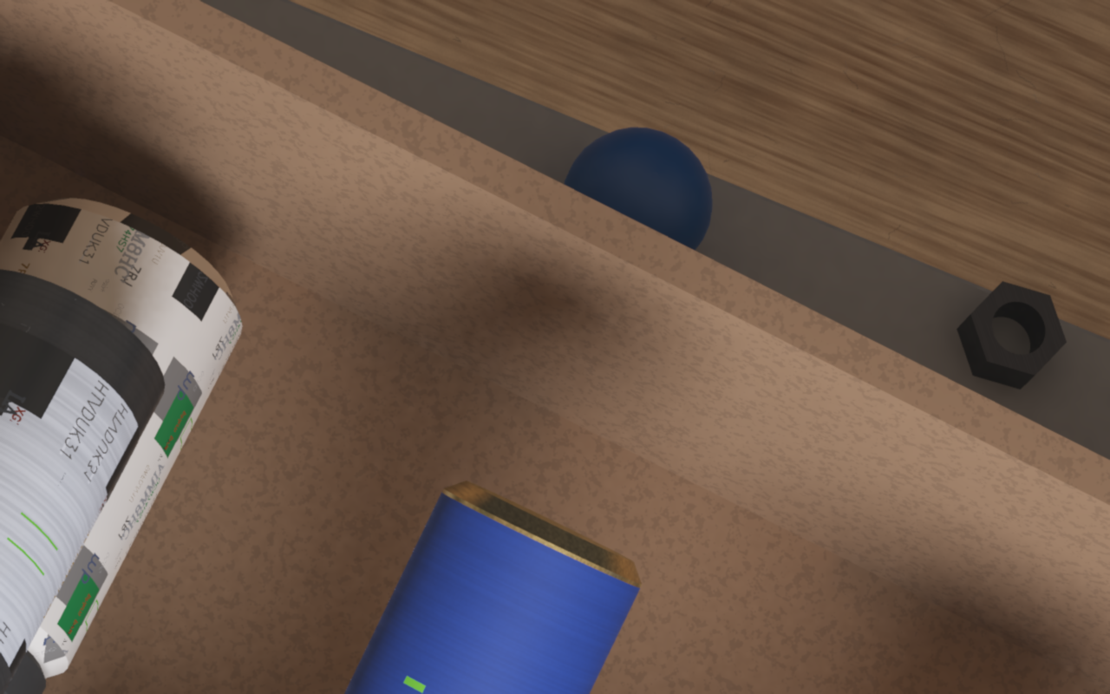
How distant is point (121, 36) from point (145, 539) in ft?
0.480

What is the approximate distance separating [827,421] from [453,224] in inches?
4.37

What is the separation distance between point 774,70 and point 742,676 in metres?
0.967

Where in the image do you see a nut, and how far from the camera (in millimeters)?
(1025, 314), 1093 millimeters

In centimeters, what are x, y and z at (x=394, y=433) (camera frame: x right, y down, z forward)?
(-4.5, 2.4, 104.6)

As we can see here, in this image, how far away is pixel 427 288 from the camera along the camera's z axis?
1017 millimetres

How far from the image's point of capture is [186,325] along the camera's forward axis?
0.979 m

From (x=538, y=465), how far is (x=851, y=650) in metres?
0.102

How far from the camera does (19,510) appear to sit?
34.76 inches

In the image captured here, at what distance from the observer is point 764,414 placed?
99.6cm

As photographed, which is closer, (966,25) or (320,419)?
(320,419)

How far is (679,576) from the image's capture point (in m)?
1.049

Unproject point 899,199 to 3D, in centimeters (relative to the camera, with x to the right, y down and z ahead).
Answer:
(18.1, -7.7, 197.0)

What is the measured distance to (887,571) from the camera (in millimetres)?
1056

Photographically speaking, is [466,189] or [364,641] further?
[364,641]

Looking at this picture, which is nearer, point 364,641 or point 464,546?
point 464,546

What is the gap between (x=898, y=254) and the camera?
3.609 feet

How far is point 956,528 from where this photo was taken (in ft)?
3.311
